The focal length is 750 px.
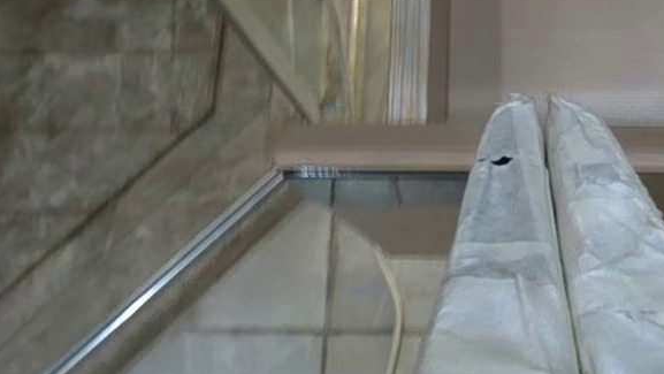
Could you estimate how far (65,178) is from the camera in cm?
66.6

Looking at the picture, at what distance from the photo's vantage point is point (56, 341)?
633mm

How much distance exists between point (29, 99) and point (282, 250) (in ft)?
0.82

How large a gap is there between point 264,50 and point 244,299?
0.24 m

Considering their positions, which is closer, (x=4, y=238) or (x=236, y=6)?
(x=236, y=6)

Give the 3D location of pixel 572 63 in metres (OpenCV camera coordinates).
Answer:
(0.134, -0.069, 0.405)

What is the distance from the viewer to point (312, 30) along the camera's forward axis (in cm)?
61.1

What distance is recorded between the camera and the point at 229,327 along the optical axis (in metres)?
0.63

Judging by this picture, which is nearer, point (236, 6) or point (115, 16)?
point (236, 6)

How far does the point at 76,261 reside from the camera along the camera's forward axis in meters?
0.65

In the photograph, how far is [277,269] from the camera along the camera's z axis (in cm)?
63.2

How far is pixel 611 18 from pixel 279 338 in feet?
1.19

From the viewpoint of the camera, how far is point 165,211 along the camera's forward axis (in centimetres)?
64.1

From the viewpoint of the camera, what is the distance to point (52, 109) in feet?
2.24

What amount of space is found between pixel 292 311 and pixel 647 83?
34.2 centimetres

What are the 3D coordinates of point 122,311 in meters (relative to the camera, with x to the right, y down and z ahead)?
(-0.156, 0.094, 0.620)

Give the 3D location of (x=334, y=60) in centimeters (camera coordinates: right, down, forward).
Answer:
(0.3, -10.6, 63.4)

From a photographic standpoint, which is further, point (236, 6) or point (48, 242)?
point (48, 242)

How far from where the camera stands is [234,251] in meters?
0.63

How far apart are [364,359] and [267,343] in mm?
78

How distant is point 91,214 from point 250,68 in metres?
0.17
